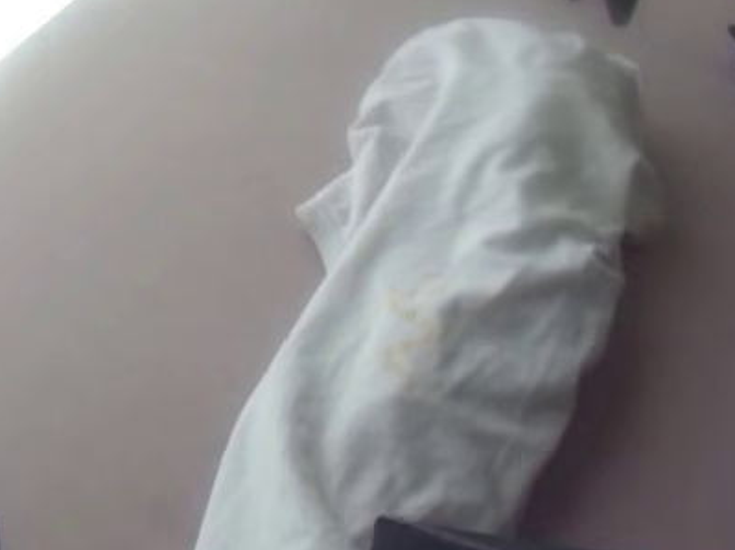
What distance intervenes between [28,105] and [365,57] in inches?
11.10

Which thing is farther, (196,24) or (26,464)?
(196,24)

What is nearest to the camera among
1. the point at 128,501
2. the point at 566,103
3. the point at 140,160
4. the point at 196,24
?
the point at 128,501

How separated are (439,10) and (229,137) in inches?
9.32

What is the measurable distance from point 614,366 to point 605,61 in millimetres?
184

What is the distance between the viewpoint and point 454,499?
0.724 ft

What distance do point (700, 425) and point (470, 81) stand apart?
0.218 m

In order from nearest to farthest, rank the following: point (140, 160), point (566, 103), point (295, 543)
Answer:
point (295, 543)
point (566, 103)
point (140, 160)

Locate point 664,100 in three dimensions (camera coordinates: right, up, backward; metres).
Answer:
(0.248, 0.145, -0.465)

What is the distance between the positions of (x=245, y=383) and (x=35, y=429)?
0.386ft

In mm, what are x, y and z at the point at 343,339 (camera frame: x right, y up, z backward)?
(-9, -25, -249)

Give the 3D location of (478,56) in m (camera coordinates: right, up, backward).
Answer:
(0.068, 0.124, -0.347)

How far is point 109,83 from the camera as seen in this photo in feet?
1.573

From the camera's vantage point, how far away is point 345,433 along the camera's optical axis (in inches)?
8.83

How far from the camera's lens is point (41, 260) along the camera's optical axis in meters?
0.369

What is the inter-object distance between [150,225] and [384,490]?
244 millimetres

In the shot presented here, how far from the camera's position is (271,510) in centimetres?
21.5

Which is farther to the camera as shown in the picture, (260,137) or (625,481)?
(260,137)

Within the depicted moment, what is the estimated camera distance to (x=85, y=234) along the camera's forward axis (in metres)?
0.380

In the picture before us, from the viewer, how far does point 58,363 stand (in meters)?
0.322

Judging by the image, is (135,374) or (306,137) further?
(306,137)

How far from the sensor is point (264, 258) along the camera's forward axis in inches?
14.38

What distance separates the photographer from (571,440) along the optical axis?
0.301 m
